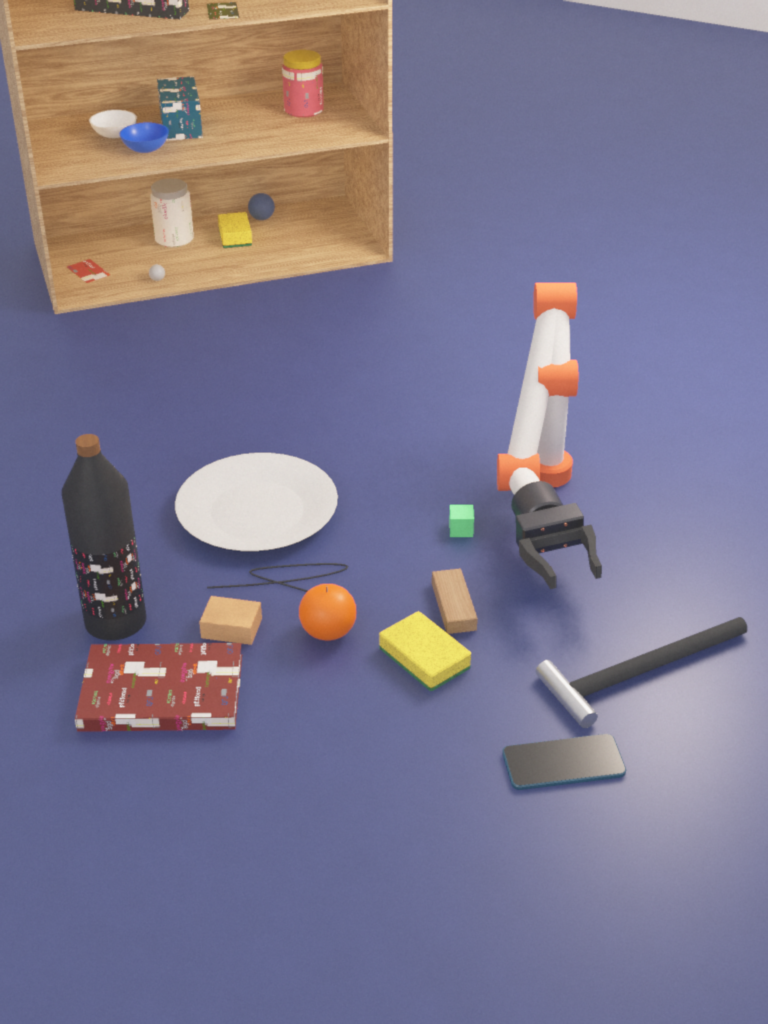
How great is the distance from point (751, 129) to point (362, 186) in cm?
105.0

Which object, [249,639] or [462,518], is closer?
[249,639]

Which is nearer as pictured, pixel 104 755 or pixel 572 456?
pixel 104 755

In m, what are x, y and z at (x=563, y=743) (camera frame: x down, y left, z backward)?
(0.298, -0.231, -1.848)

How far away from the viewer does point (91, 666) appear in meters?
1.943

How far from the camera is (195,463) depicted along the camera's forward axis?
2356 mm

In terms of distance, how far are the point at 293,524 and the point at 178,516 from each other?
0.177 m

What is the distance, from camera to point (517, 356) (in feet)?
8.584

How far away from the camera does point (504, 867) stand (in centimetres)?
170.1

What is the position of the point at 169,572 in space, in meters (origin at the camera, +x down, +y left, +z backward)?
(0.090, 0.319, -2.135)

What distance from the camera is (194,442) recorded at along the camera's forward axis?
7.885 feet

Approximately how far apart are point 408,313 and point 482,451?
47.2cm

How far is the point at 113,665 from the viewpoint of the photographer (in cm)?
194.4

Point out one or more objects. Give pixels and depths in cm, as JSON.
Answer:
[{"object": "cube", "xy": [461, 520], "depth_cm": 217.9}]

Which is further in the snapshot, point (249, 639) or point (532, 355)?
point (532, 355)

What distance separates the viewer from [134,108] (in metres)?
2.875

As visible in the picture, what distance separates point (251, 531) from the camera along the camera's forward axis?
220.6 cm

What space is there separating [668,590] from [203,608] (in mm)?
676
